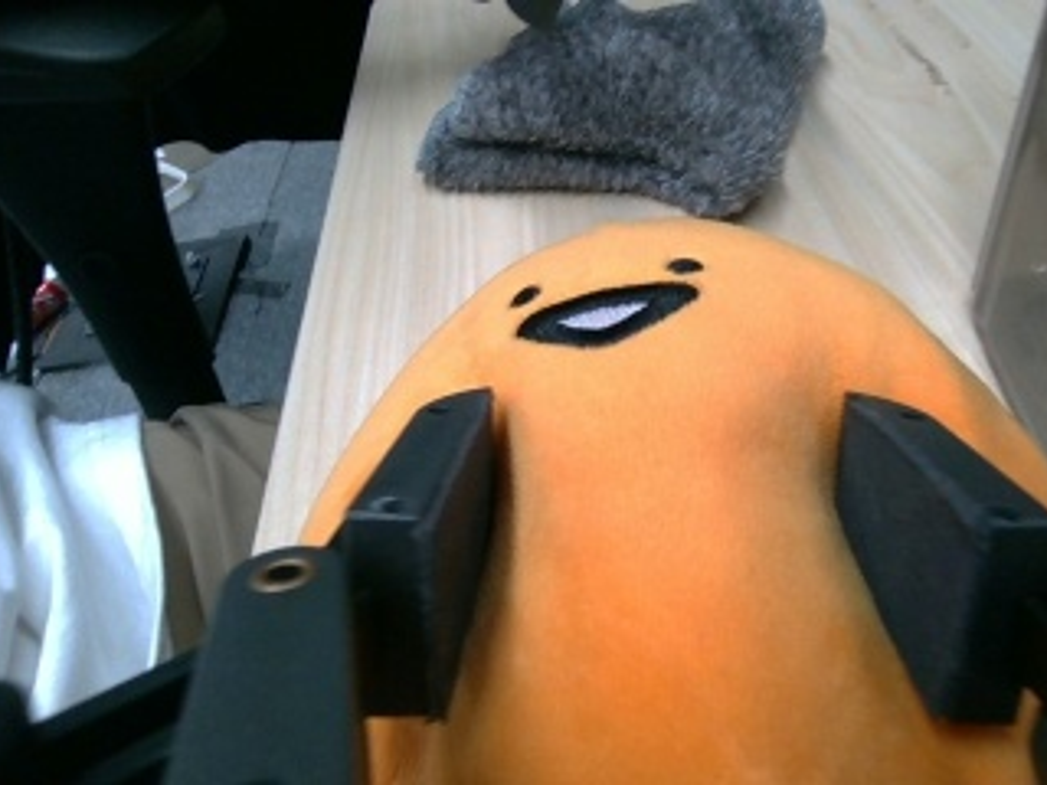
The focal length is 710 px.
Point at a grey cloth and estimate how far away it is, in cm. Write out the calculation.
Pixel: (633, 103)
Opposite edges: (443, 109), (799, 109)
Apparent size = 799 − 443 = 356 px
Physical size ≈ 13.9 cm
Depth = focal length × physical size / apparent size = 710 × 13.9 / 356 = 27.7 cm
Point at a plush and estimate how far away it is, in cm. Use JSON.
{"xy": [678, 662], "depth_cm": 8.1}
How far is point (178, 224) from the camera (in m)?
1.454
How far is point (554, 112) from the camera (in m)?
0.252
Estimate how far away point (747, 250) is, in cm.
14.8
